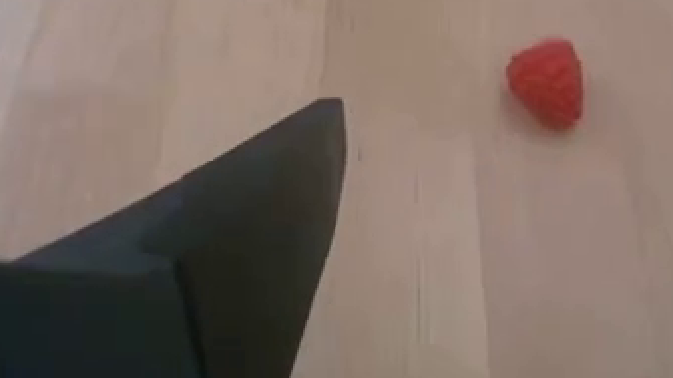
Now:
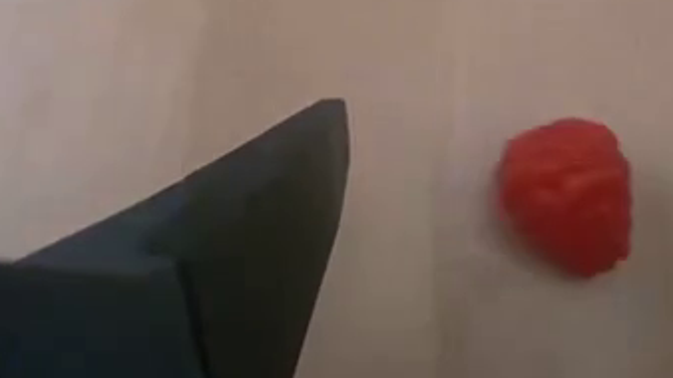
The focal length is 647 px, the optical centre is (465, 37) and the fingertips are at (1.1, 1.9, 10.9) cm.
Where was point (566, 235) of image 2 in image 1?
[547, 98]
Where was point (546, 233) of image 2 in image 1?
[536, 98]
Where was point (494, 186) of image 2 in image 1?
[505, 79]
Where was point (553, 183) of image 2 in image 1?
[539, 67]
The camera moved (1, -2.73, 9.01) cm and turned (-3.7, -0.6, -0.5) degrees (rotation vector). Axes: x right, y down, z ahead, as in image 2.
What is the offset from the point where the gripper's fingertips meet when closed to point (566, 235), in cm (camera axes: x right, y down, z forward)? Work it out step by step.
In image 1: (547, 98)
Lens distortion: small
Without the rotation = (547, 98) rotated by (3.7, 0.6, 0.5) degrees = (553, 57)
Shift in y = 57 - 235 = -178 px
Pixels from centre = 57 - 37 = 20 px
Depth = (focal length * move down - pixels from centre * move ahead) / shift = (647 * (-2.73) - 20 * 9.01) / (-178) = (-1766.31 - 180.2) / (-178) = -1946.51 / (-178) = 10.9 cm
Right of the camera = (x - centre x) * depth / focal length = (566 - 465) * 10.9 / 647 = 1.7 cm
Down from the camera = (y - centre y) * depth / focal length = (235 - 37) * 10.9 / 647 = 3.3 cm
From the fingertips = (right, down, depth) - fingertips = (1.7, 3.3, 10.9) - (1.1, 1.9, 10.9) = (0.6, 1.4, 0.0) cm
Between the fingers? maybe
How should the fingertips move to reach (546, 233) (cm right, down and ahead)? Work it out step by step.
In image 1: (536, 98)
Lens distortion: small
Without the rotation = (536, 98) rotated by (3.7, 0.6, 0.5) degrees = (542, 57)
Shift in y = 57 - 233 = -176 px
Pixels from centre = 57 - 37 = 20 px
Depth = (focal length * move down - pixels from centre * move ahead) / shift = (647 * (-2.73) - 20 * 9.01) / (-176) = (-1766.31 - 180.2) / (-176) = -1946.51 / (-176) = 11.1 cm
Right of the camera = (x - centre x) * depth / focal length = (546 - 465) * 11.1 / 647 = 1.4 cm
Down from the camera = (y - centre y) * depth / focal length = (233 - 37) * 11.1 / 647 = 3.4 cm
From the fingertips = (right, down, depth) - fingertips = (1.4, 3.4, 11.1) - (1.1, 1.9, 10.9) = (0.3, 1.5, 0.2) cm
Between the fingers? maybe
